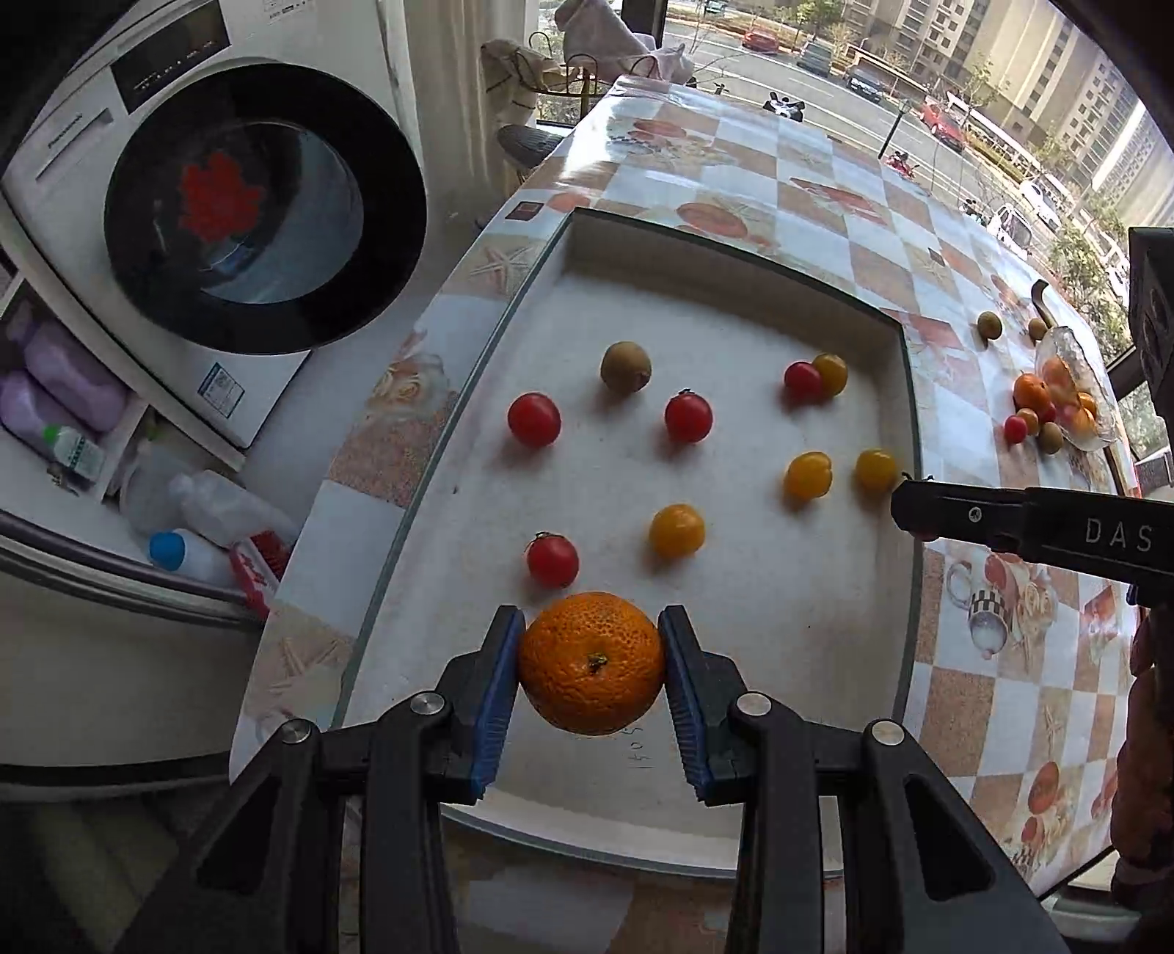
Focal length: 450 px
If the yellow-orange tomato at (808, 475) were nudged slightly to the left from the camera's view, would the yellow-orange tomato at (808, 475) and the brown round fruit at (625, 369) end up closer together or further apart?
Closer together.
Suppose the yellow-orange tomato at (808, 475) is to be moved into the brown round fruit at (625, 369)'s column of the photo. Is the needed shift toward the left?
Yes.
